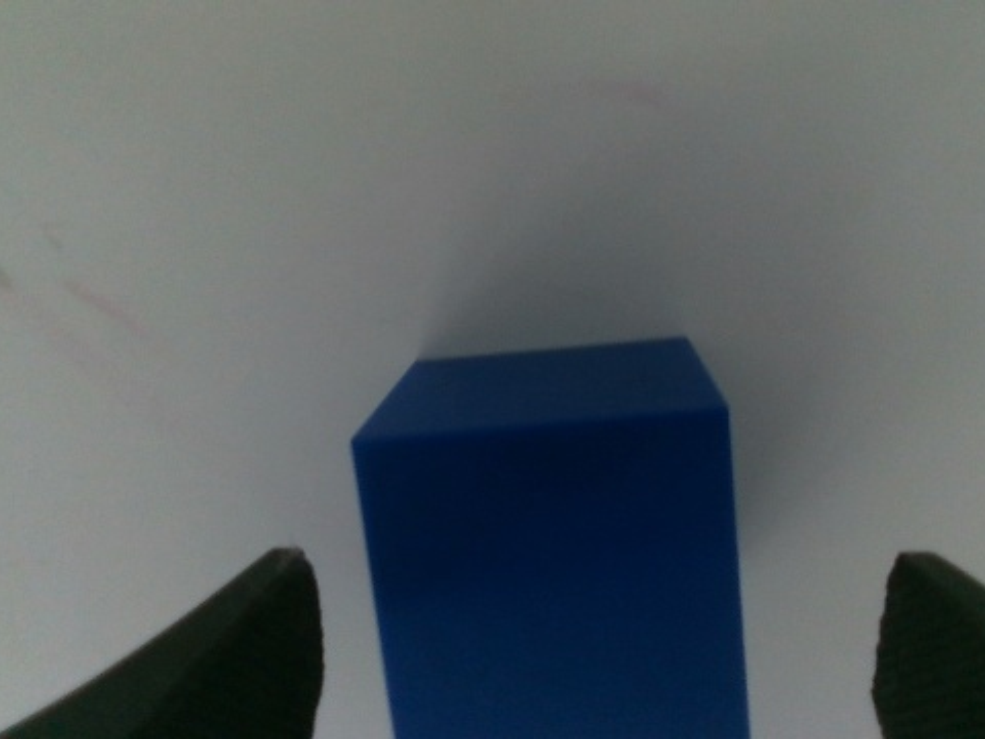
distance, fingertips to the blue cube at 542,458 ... 2.2 cm
